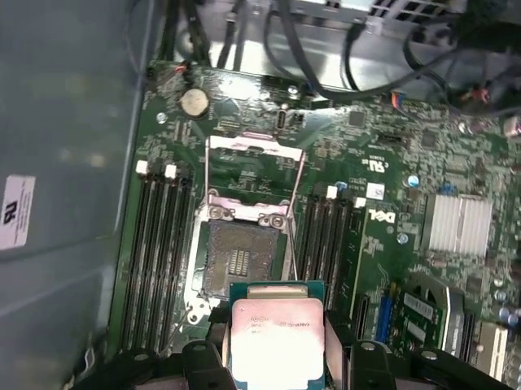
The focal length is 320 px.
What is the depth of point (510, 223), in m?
0.25
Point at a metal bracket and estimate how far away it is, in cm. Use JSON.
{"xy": [253, 174], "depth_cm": 24.6}
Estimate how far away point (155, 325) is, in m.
0.24
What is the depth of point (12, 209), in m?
0.13
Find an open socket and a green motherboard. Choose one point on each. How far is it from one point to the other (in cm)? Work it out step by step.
Open socket: at (239, 259), depth ≈ 24.2 cm
Green motherboard: at (383, 162), depth ≈ 24.8 cm
Gap across the image ≈ 13.3 cm
Depth gap = 24.8 - 24.2 = 0.6 cm
Distance = √(gap across the image² + depth gap²) = √(13.3² + 0.6²) = 13.3 cm
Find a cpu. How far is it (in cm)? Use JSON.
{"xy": [277, 338], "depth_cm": 14.3}
